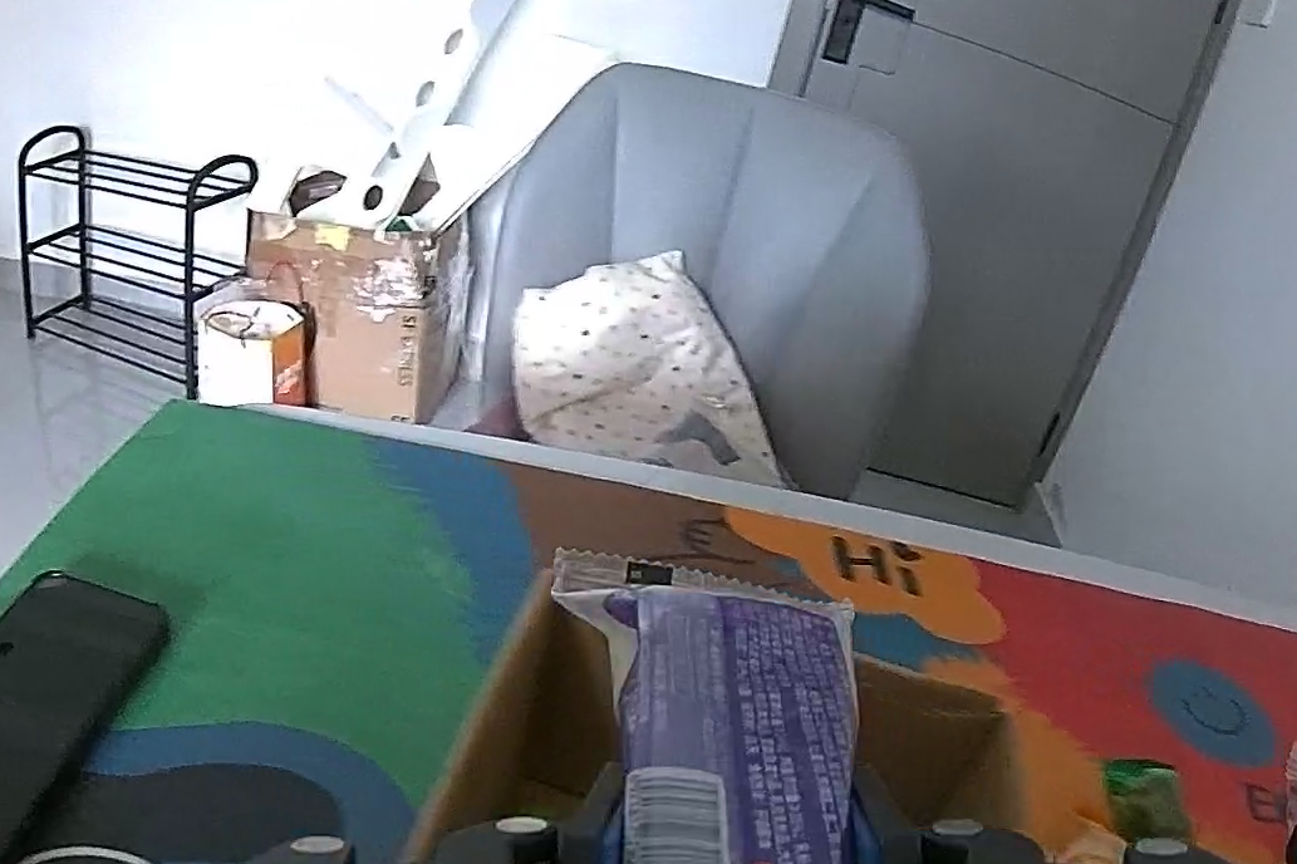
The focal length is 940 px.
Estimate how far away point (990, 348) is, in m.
2.006
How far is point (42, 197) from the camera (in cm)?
171.2
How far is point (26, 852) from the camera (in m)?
0.246
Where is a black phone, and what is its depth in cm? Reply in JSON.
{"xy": [19, 729], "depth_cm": 27.1}
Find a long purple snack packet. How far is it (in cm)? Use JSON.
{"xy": [735, 716], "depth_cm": 13.9}
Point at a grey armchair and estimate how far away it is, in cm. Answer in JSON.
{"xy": [741, 251], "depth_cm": 102.9}
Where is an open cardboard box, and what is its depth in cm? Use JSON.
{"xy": [490, 729], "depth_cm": 24.5}
